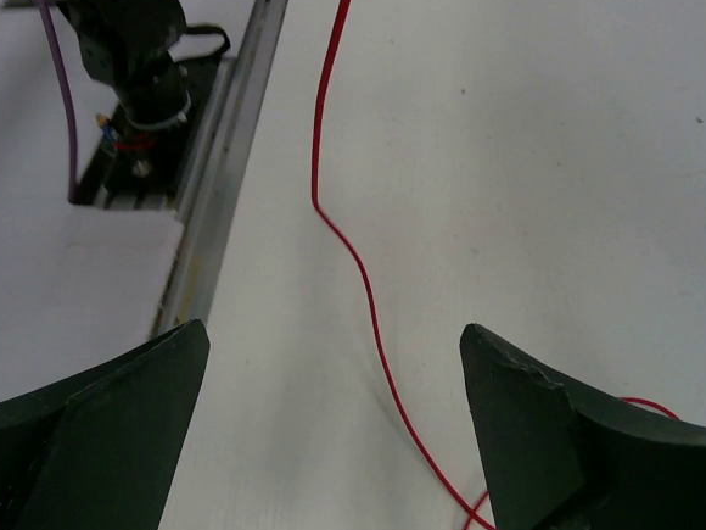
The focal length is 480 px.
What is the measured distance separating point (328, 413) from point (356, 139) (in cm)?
26.6

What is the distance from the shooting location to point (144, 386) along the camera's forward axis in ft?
0.343

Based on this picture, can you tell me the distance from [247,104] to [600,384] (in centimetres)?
43.5

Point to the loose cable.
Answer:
[315, 187]

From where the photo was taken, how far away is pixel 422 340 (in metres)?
0.336

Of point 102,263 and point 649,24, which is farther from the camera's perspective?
point 649,24

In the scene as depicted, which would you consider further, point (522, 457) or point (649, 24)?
point (649, 24)

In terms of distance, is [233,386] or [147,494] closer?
[147,494]

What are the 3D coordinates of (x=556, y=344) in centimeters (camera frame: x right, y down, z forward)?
(14.1, 5.5, 32.6)

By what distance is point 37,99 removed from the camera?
0.551 metres

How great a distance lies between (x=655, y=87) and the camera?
0.470m

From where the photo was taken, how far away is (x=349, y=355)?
335 millimetres

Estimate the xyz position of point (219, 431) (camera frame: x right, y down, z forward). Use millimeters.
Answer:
(-88, 110, 311)

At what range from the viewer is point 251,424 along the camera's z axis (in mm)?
312

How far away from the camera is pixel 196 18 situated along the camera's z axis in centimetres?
61.7

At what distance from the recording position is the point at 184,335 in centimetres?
13.2

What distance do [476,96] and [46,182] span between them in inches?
17.13

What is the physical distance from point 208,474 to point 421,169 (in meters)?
0.299
